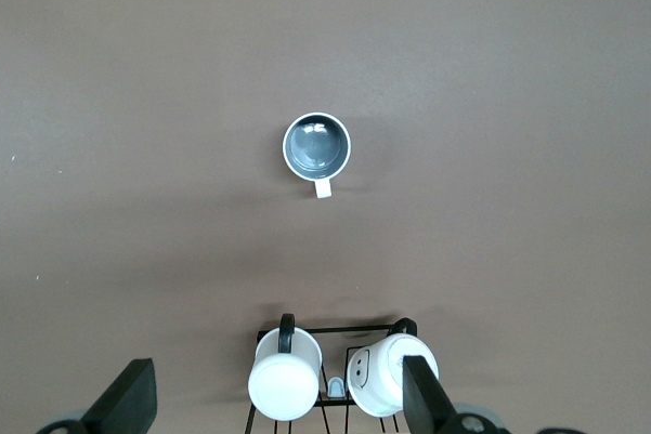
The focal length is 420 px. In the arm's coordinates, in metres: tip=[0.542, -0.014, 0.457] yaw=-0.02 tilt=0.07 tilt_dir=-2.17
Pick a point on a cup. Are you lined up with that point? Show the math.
Cup: pixel (317, 140)
Spot straight below the gripper: (307, 199)
Gap right in the picture: about 0.015 m
Gap up in the picture: about 0.084 m
Picture right, in the arm's axes = (cos(yaw), sin(yaw)) = (cos(-0.02), sin(-0.02)) = (1.000, -0.020)
Picture up, in the arm's axes = (-sin(yaw), cos(yaw)) = (0.020, 1.000)
Move = gap right * picture right + gap up * picture up = 0.015 * (1.000, -0.020) + 0.084 * (0.020, 1.000) = (0.017, 0.084) m
New position = tip + move = (0.542, -0.014) + (0.017, 0.084) = (0.559, 0.070) m
Distance to move = sqrt(0.017^2 + 0.084^2) = 0.086 m
Lined up (within 0.02 m)? 0.086 >= 0.02, so no
